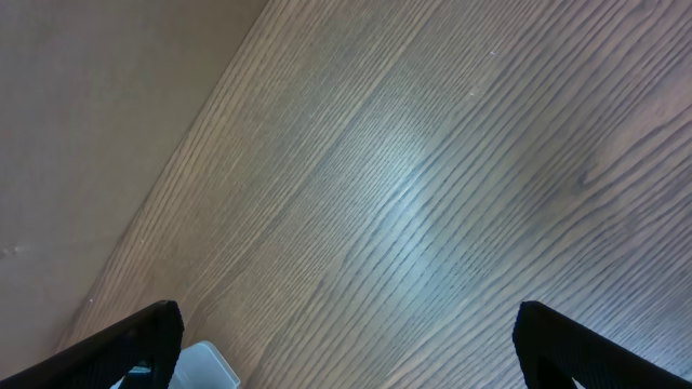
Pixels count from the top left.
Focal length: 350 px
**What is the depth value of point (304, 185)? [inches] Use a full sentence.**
The camera is separated from point (304, 185) by 15.6 in.

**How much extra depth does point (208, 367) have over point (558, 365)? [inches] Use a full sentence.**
Point (208, 367) sits deeper in the scene than point (558, 365), by 14.5 in.

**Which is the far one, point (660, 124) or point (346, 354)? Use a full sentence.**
Between point (346, 354) and point (660, 124), the one that lies farther from the camera is point (346, 354).

